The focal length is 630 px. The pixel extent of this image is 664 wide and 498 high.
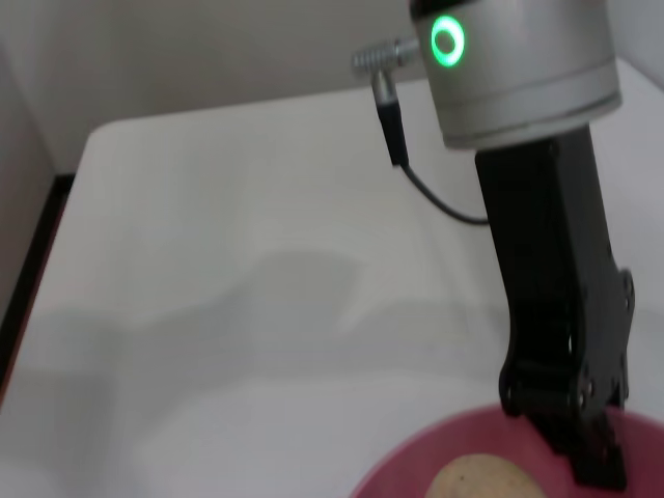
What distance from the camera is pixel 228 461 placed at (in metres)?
0.352

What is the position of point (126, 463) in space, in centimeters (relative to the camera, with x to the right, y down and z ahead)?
(-12.1, 12.1, 35.9)

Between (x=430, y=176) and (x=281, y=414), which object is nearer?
(x=281, y=414)

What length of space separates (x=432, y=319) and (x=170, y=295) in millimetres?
189

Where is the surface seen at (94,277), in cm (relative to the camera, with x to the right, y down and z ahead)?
(-18.5, 2.1, 48.1)

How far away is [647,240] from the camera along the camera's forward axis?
456 millimetres

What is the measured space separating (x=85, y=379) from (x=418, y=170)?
0.309 m

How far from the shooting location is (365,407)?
14.52 inches

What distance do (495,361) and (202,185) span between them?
30.8 cm

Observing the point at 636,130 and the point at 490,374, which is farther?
the point at 636,130

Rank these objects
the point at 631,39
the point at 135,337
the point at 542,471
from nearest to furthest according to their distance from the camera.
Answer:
the point at 542,471
the point at 135,337
the point at 631,39

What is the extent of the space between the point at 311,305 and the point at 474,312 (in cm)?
11.1

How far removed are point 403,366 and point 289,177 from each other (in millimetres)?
235

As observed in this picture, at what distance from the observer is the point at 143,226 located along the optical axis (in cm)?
52.2

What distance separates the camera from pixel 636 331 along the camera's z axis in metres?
0.393

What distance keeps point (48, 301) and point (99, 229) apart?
82 mm

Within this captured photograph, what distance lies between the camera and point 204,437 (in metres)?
0.366

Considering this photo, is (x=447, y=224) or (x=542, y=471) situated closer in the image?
(x=542, y=471)

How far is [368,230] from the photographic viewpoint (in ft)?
1.621

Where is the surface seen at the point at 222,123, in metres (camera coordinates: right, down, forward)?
(-0.119, -0.129, 0.644)

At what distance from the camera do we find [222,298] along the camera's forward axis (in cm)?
45.1

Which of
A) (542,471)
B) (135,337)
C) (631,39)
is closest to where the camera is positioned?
(542,471)

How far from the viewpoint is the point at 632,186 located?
50.7 cm
